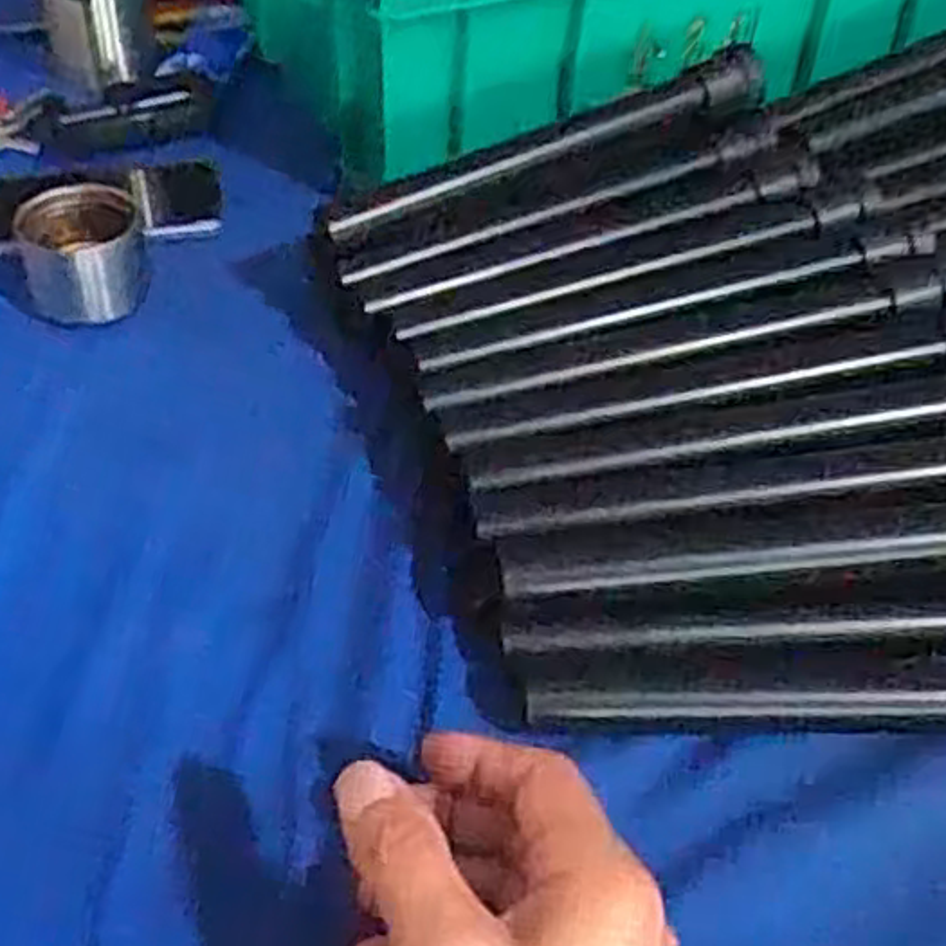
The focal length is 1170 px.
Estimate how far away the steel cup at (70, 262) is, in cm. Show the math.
Endpoints: (79, 182), (79, 326)
Real span ≈ 7.5 cm
Span in the image = 326 - 182 = 144 px
Distance from the camera = focal length * real span / span in the image = 1170 * 7.5 / 144 = 60.9 cm
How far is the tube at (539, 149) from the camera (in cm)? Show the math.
Endpoints: (329, 218), (760, 69)
Real span ≈ 23.0 cm
Span in the image = sqrt((760 - 329)^2 + (218 - 69)^2) = 456 px
Distance from the camera = focal length * real span / span in the image = 1170 * 23.0 / 456 = 59.0 cm
